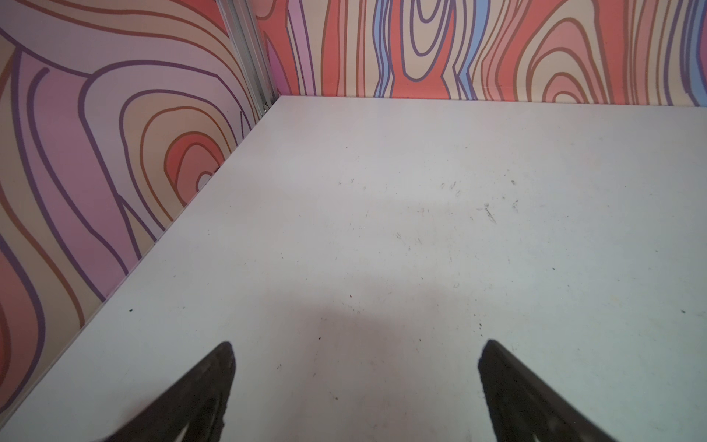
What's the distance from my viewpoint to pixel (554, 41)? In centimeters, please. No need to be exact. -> about 33 cm
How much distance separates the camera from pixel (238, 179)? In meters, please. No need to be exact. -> about 0.29 m
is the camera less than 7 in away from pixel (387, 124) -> no
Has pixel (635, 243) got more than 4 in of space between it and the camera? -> yes
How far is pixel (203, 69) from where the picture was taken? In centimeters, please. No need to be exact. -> about 34 cm
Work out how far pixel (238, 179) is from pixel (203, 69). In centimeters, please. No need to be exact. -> about 17 cm
